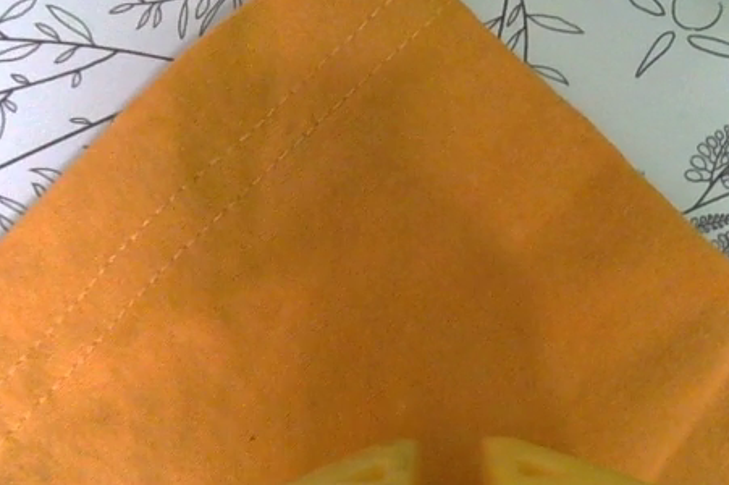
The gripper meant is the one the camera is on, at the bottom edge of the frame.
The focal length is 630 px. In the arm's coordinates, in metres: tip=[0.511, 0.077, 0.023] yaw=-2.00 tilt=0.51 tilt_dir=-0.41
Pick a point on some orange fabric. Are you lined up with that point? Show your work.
Orange fabric: pixel (348, 235)
Going straight down, the gripper lands at: (452, 454)
Error right in the image ≈ -0.016 m
Error up in the image ≈ 0.035 m
Image right, in the arm's axes = (cos(yaw), sin(yaw)) = (cos(-2.00), sin(-2.00)) = (-0.416, -0.909)
Image up, in the arm's axes = (-sin(yaw), cos(yaw)) = (0.909, -0.416)
Move = error right × image right + error up × image up = -0.016 × (-0.416, -0.909) + 0.035 × (0.909, -0.416) = (0.038, 0.000) m
Target = tip + move = (0.511, 0.077) + (0.038, 0.000) = (0.549, 0.077) m
Length of the move = √(0.038² + 0.000²) = 0.038 m
Lined up (within 0.02 m)? 0.038 ≥ 0.02, so no
